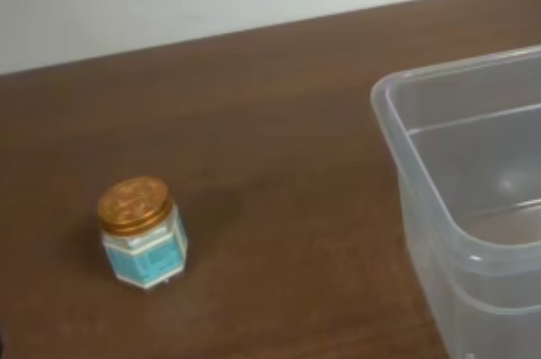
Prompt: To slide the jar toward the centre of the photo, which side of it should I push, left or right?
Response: left

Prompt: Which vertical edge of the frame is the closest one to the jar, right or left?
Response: left

